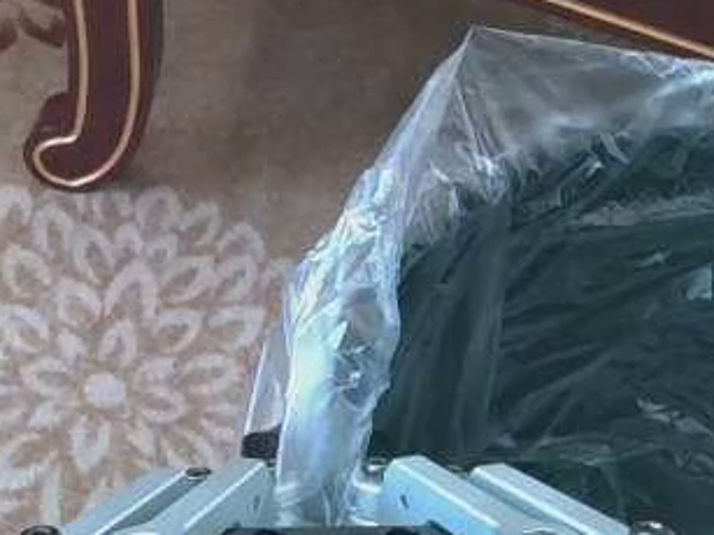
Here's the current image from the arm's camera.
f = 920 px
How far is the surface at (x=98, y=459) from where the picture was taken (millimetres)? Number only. 638
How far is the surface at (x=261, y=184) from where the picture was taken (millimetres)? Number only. 871
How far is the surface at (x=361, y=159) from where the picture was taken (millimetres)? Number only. 946
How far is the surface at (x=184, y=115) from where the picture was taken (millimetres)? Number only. 896
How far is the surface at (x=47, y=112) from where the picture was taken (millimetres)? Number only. 751
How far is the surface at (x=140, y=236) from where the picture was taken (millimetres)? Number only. 778
